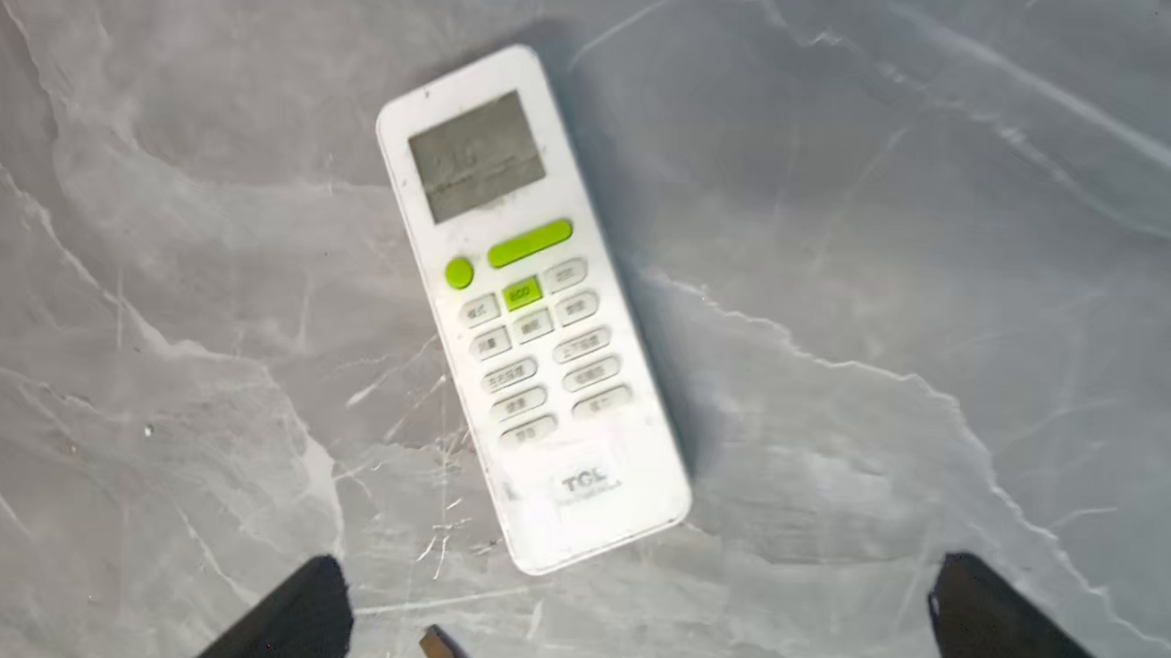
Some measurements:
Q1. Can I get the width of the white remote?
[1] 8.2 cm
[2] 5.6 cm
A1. 2

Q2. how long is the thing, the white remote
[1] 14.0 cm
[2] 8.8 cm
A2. 1

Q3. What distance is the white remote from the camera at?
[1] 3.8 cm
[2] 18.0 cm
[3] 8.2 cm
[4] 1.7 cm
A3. 2

